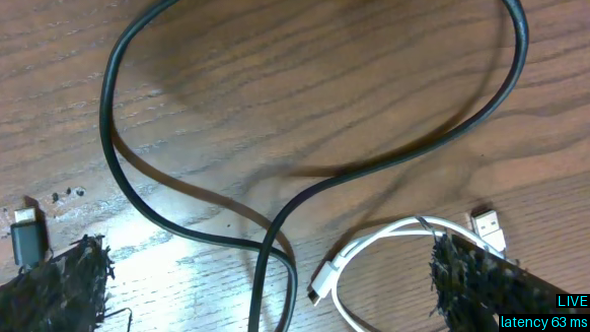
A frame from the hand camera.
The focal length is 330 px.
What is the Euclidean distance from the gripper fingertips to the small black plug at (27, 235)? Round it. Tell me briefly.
13 centimeters.

